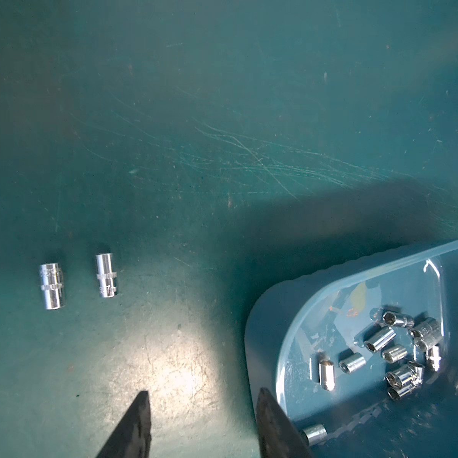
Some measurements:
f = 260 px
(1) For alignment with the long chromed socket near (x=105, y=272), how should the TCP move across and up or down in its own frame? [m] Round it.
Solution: left 0.06 metres; up 0.00 metres
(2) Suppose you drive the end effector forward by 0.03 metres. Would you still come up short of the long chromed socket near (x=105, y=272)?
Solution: yep
